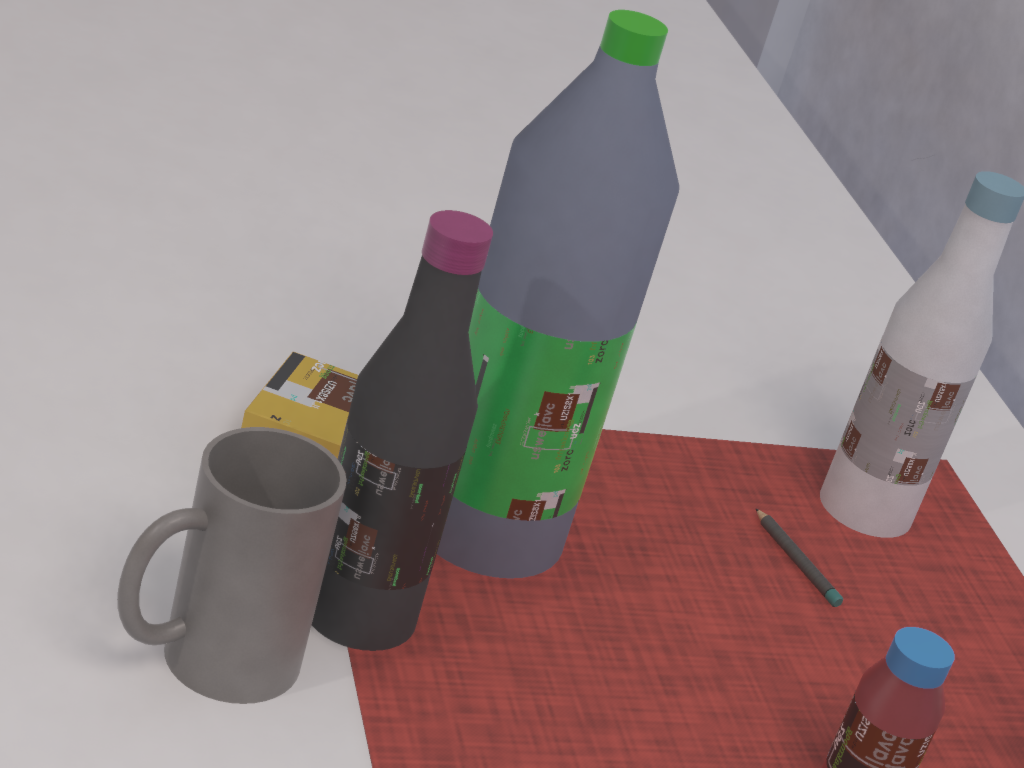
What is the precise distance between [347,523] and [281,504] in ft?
0.110

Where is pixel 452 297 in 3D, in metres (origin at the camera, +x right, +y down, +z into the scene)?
(-0.027, -0.040, 0.898)

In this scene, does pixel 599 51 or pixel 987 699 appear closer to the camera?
pixel 599 51

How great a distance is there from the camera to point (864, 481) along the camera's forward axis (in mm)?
1182

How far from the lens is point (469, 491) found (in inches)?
41.08

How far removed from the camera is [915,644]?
93.8cm

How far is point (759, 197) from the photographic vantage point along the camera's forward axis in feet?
5.221

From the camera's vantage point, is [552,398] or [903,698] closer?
[903,698]

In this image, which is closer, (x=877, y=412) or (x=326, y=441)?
(x=326, y=441)

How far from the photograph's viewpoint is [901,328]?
1140 millimetres

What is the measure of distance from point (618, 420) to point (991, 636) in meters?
0.267

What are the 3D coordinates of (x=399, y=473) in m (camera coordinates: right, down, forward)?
(-0.054, 0.043, 0.931)

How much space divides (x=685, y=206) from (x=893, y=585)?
18.61 inches

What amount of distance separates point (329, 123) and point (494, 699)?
2.142 ft

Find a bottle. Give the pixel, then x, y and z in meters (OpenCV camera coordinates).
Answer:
(895, 705), at (0.184, 0.154, 0.935)

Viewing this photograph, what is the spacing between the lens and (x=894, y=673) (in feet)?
3.070

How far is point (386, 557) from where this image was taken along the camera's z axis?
3.140ft

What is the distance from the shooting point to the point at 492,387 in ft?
3.319
